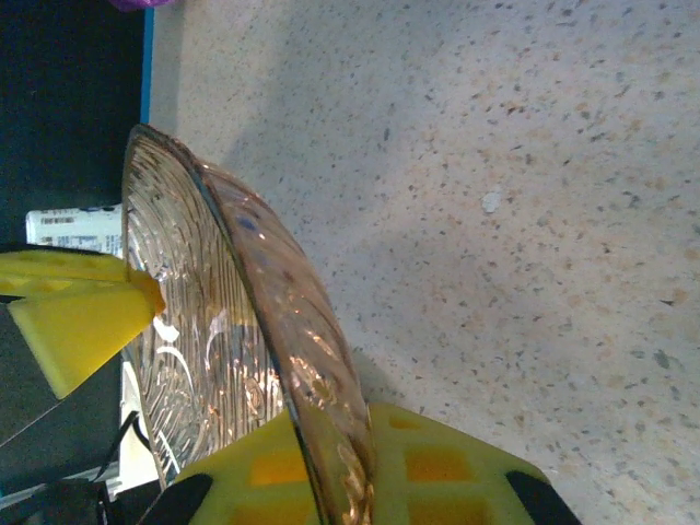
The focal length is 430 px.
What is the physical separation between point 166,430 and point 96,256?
78mm

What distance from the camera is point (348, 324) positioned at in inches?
8.82

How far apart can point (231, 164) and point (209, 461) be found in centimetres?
28.8

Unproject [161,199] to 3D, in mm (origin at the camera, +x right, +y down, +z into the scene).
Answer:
(-65, -23, 146)

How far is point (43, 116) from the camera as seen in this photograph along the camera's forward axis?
0.49 m

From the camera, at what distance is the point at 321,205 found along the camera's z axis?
23.8 cm

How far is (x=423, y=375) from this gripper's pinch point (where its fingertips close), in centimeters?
9.9

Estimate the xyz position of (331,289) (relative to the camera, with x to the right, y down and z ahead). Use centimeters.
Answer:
(-1.1, 1.2, 23.3)

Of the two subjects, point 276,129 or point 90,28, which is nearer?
point 276,129

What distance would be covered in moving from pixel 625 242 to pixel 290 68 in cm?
20.8

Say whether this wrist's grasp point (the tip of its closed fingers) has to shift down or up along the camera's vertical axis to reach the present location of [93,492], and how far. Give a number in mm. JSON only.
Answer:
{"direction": "down", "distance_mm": 160}

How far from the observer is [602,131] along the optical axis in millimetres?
127

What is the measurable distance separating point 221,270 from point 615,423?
0.13 metres

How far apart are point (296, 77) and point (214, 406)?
188mm

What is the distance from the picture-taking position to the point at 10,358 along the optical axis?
4.96 inches

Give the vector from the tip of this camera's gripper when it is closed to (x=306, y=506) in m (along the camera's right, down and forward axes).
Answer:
(-0.007, -0.002, -0.035)

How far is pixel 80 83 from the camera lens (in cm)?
49.5

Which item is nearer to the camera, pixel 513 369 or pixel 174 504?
pixel 174 504

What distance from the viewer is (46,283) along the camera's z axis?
14.2cm

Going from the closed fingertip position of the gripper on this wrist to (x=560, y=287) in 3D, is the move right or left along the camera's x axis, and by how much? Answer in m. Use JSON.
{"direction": "right", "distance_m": 0.066}

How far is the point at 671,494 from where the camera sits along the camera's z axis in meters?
0.12

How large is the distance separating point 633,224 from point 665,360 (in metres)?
0.04

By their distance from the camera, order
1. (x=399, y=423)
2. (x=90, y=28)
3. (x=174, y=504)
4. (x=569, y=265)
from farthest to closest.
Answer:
(x=90, y=28), (x=569, y=265), (x=399, y=423), (x=174, y=504)

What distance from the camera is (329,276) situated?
0.23 meters

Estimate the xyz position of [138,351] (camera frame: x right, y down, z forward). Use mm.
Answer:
(-91, 36, 183)

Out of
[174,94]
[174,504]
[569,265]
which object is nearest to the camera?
[174,504]
